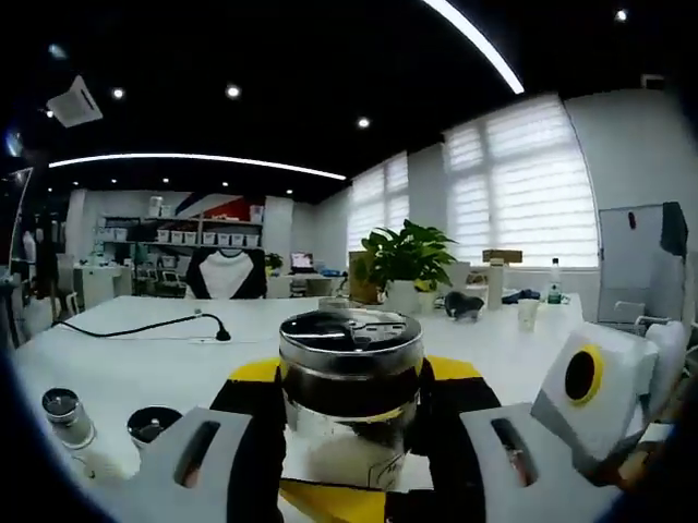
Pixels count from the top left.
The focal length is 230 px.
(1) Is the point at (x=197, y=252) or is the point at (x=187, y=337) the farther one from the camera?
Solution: point at (x=197, y=252)
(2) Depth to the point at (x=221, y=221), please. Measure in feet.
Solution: 13.9
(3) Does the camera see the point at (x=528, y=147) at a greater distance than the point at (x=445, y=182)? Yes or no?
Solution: No.
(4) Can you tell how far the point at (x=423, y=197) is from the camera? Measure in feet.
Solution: 9.3
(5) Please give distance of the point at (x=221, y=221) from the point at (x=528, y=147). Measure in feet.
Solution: 17.3
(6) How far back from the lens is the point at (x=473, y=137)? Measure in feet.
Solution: 7.0
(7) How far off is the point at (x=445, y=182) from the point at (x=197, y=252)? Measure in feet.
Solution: 8.6
